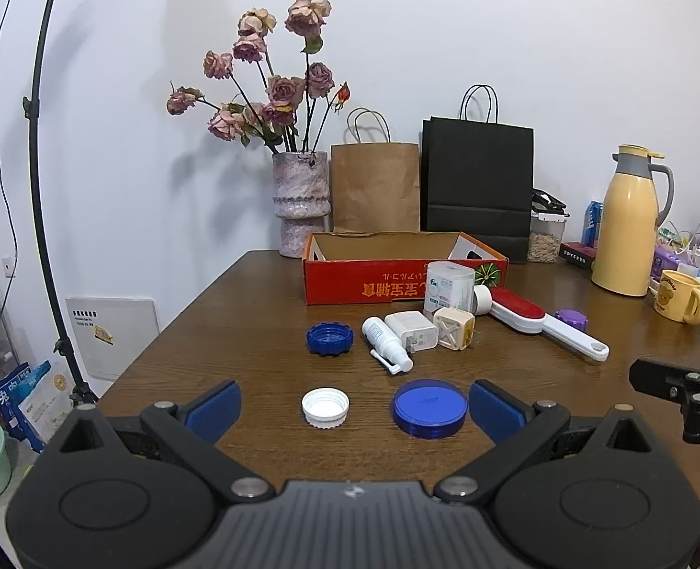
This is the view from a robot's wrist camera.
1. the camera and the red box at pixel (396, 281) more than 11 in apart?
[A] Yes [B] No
A
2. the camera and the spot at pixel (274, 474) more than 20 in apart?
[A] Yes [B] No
B
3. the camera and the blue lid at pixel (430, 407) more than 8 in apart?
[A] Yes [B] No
A
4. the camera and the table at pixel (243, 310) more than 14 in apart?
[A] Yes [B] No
A
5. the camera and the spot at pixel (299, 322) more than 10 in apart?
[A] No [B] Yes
B
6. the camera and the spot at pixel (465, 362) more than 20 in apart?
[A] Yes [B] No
B
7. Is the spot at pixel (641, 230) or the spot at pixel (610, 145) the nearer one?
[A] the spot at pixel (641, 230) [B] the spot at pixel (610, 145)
A
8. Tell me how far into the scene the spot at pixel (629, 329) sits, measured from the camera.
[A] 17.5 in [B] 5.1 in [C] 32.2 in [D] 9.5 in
A
